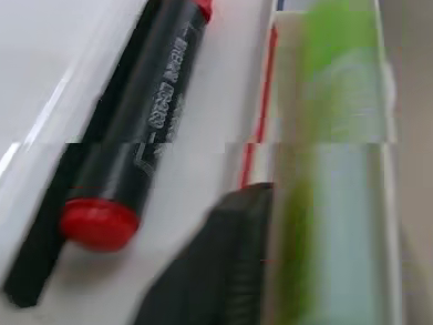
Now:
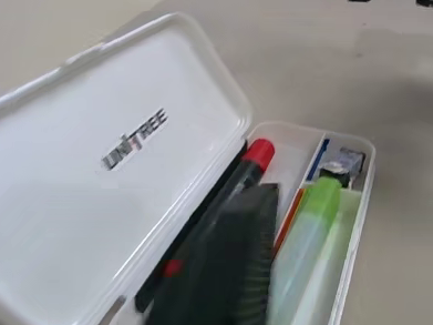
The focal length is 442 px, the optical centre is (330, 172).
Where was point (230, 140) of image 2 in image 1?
out of view
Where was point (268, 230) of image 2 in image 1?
on the gripper
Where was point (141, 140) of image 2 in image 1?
out of view
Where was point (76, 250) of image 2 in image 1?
out of view
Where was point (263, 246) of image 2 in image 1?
on the gripper
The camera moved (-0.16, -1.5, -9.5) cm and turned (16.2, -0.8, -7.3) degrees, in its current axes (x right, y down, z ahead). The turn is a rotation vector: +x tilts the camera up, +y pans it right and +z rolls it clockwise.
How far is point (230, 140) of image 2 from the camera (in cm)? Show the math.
In image 1: out of view, so can't triangulate
Depth ≈ 28.1 cm
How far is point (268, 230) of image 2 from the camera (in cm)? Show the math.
In image 1: it moves with the camera, so can't triangulate
Depth ≈ 9.0 cm
